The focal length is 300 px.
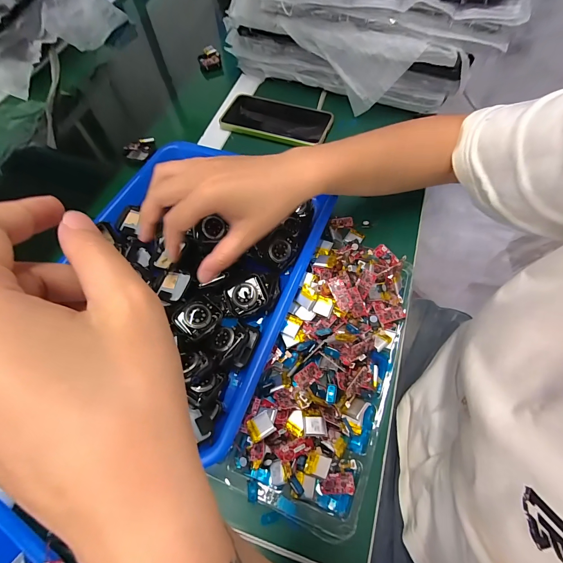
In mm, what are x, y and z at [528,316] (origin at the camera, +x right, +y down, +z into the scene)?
(186, 27, 228)

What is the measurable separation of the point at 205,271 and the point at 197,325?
2.03 inches

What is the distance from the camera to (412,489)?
1.186 feet

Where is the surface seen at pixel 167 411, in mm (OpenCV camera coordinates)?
(-36, 41, 93)

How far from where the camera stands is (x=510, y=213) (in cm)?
27.8

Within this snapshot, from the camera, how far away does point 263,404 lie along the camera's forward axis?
0.864ft

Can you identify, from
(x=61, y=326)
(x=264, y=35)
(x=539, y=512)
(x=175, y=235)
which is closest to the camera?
(x=61, y=326)

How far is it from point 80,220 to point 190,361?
0.521 feet

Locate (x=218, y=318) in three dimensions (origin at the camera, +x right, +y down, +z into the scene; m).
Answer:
(-0.060, 0.036, 0.288)

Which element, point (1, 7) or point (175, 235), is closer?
point (175, 235)

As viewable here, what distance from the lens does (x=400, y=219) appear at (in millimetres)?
372

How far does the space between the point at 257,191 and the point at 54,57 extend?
24.79 inches

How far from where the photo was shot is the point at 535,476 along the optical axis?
0.559ft

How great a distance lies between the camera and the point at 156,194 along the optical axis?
10.08 inches

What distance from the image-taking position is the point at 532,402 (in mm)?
199

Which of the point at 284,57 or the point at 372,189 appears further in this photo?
the point at 284,57

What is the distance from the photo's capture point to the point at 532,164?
0.244 metres

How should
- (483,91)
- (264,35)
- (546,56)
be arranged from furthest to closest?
(483,91) > (546,56) > (264,35)

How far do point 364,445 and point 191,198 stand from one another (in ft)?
0.811

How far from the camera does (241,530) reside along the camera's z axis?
0.777 ft

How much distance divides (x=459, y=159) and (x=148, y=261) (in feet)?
1.098

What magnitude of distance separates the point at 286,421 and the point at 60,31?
765mm
